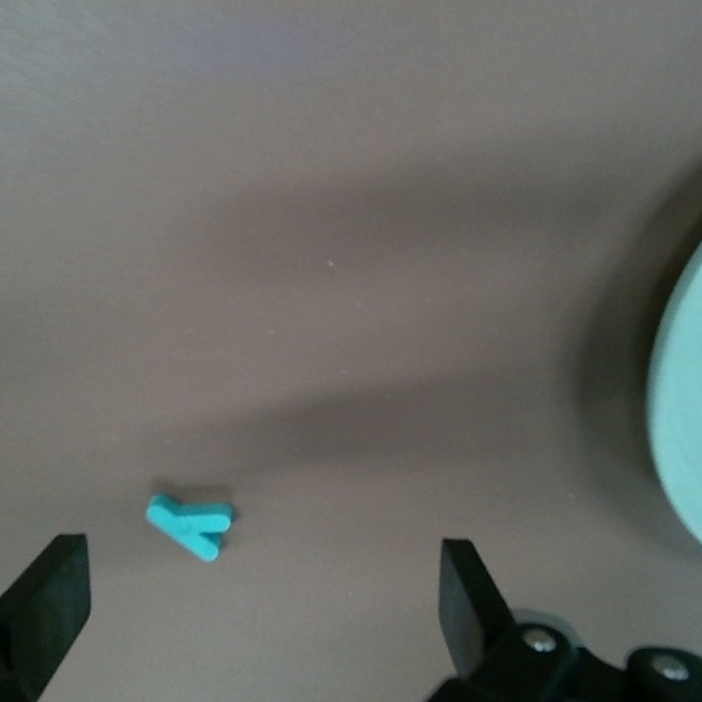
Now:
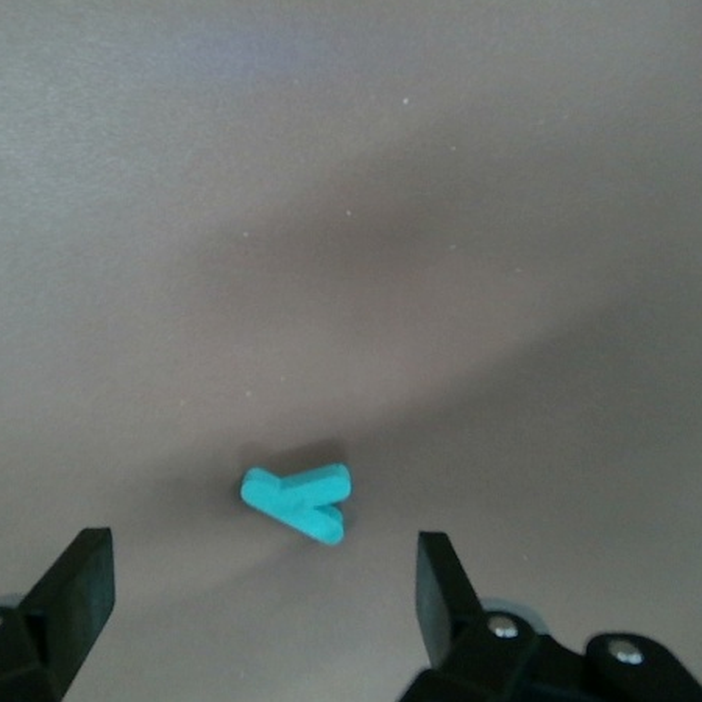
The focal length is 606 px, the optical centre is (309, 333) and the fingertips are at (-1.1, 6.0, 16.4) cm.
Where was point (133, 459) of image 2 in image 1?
[68, 470]
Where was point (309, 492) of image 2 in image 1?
[197, 521]
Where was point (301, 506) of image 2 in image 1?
[190, 530]
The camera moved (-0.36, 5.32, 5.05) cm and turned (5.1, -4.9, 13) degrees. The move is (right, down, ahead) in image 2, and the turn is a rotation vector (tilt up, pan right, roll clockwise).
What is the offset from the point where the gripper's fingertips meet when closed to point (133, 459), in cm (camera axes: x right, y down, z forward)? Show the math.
Same point in image 1: (68, 470)
Lens distortion: small
Without the rotation = (68, 470) rotated by (-5.1, 4.9, -13) degrees = (163, 568)
Shift in y = 568 - 459 = 109 px
Pixels from centre = 568 - 333 = 235 px
Depth = (focal length * move down - pixels from centre * move ahead) / shift = (606 * 5.32 - 235 * 5.05) / 109 = (3223.92 - 1186.75) / 109 = 2037.17 / 109 = 18.7 cm
Right of the camera = (x - centre x) * depth / focal length = (133 - 309) * 18.7 / 606 = -5.4 cm
Down from the camera = (y - centre y) * depth / focal length = (459 - 333) * 18.7 / 606 = 3.9 cm
From the fingertips = (right, down, depth) - fingertips = (-5.4, 3.9, 18.7) - (-1.1, 6.0, 16.4) = (-4.3, -2.1, 2.3) cm
Between the fingers? no
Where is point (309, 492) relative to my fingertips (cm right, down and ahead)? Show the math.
Same point in image 1: (197, 521)
Lens distortion: small
Without the rotation = (197, 521) rotated by (-5.1, 4.9, -13) degrees = (299, 595)
Shift in y = 595 - 492 = 103 px
Pixels from centre = 595 - 333 = 262 px
Depth = (focal length * move down - pixels from centre * move ahead) / shift = (606 * 5.32 - 262 * 5.05) / 103 = (3223.92 - 1323.1) / 103 = 1900.82 / 103 = 18.5 cm
Right of the camera = (x - centre x) * depth / focal length = (309 - 309) * 18.5 / 606 = 0.0 cm
Down from the camera = (y - centre y) * depth / focal length = (492 - 333) * 18.5 / 606 = 4.9 cm
From the fingertips = (right, down, depth) - fingertips = (0.0, 4.9, 18.5) - (-1.1, 6.0, 16.4) = (1.1, -1.1, 2.1) cm
Between the fingers? no
